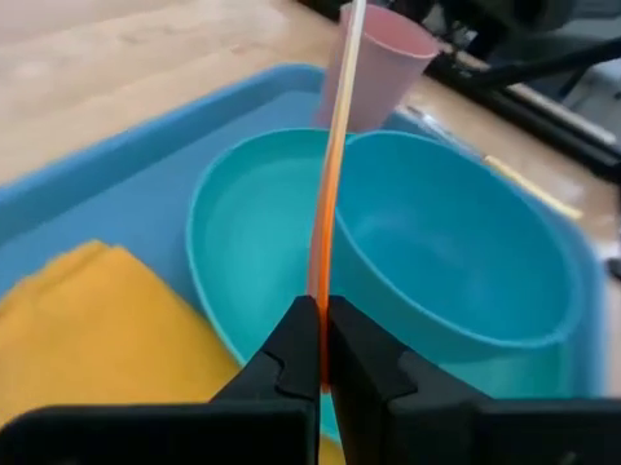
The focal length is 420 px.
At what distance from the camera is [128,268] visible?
21.4cm

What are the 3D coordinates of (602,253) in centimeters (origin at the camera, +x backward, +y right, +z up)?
(-44.1, 29.1, -2.2)

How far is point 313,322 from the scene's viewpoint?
88mm

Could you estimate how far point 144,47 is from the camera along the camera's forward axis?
396 mm

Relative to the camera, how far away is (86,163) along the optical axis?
245 millimetres

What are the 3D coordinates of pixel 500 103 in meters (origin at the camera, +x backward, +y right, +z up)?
(-0.579, 0.251, 0.172)

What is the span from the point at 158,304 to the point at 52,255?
6.8 centimetres

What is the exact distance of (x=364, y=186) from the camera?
0.276 m

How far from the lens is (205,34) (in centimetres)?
45.7

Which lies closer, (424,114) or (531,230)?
(531,230)

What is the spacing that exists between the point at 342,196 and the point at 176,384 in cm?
14.4

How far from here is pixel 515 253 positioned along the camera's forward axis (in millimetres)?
273

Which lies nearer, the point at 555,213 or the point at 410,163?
the point at 410,163

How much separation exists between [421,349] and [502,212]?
129mm

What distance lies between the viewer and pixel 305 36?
0.545m

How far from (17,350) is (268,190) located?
18.2 cm

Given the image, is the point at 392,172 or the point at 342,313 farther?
the point at 392,172
